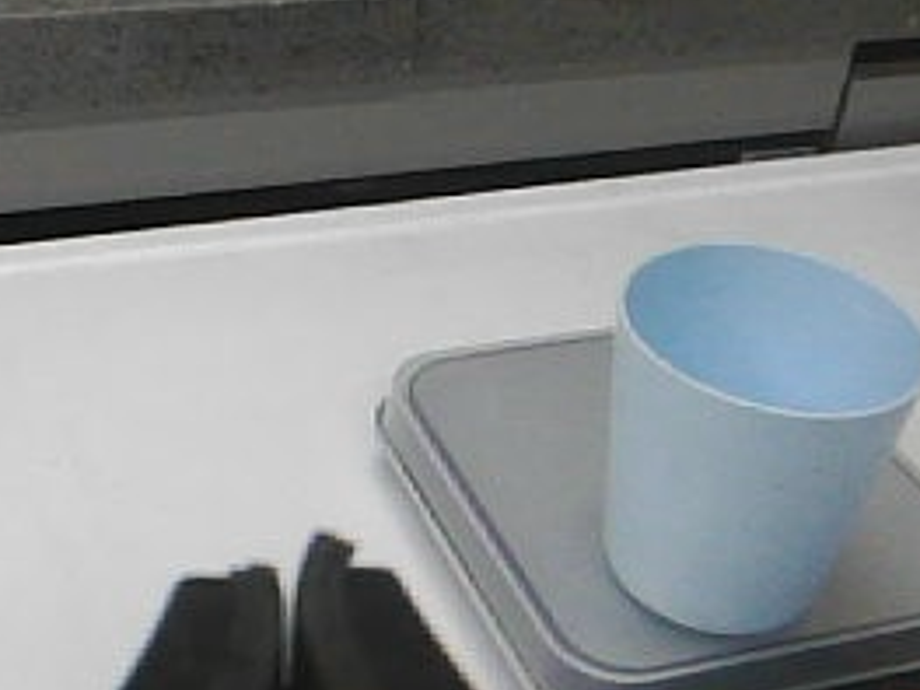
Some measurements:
**Question:** How far into the scene is the cup at (764, 366), counting from the camera?
[A] 276 millimetres
[B] 466 millimetres
[C] 789 millimetres
**Answer:** B

**Question:** The cup at (764, 366) — how wide is it in reality?
[A] 113 millimetres
[B] 199 millimetres
[C] 65 millimetres
**Answer:** C

**Question:** How long is it, the cup at (764, 366)?
[A] 518 millimetres
[B] 174 millimetres
[C] 101 millimetres
[D] 300 millimetres
**Answer:** C

